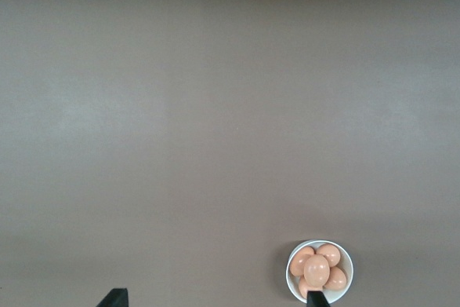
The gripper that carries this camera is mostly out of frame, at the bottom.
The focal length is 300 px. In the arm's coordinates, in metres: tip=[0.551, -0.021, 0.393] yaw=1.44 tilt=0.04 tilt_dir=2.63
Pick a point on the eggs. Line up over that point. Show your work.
Eggs: at (316, 268)
Spot straight below the gripper: (229, 201)
Error right in the picture ≈ 0.147 m
Error up in the picture ≈ -0.109 m
Picture right, in the arm's axes = (cos(yaw), sin(yaw)) = (cos(1.44), sin(1.44)) = (0.130, 0.991)
Picture up, in the arm's axes = (-sin(yaw), cos(yaw)) = (-0.991, 0.130)
Move = error right × picture right + error up × picture up = 0.147 × (0.130, 0.991) + (-0.109) × (-0.991, 0.130) = (0.127, 0.132) m
New position = tip + move = (0.551, -0.021) + (0.127, 0.132) = (0.678, 0.111) m
Length of the move = √(0.127² + 0.132²) = 0.183 m
Already lined up (within 0.02 m)? 0.183 ≥ 0.02, so no
